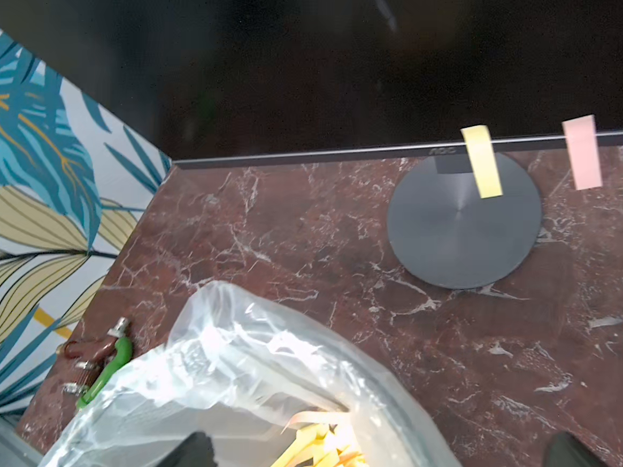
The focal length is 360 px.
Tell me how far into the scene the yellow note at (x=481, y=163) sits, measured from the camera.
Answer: 297 millimetres
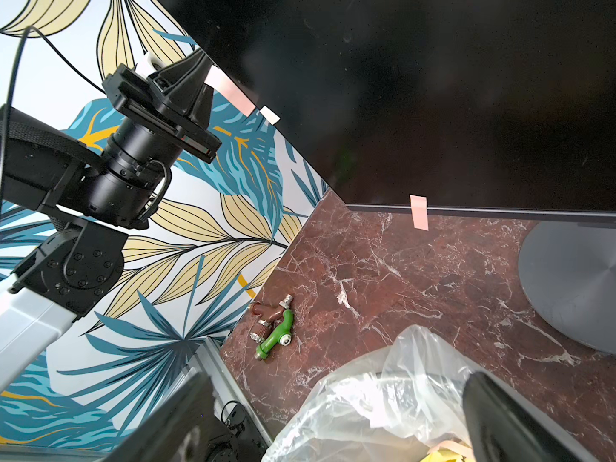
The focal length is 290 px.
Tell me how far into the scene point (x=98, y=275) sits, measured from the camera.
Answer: 298 millimetres
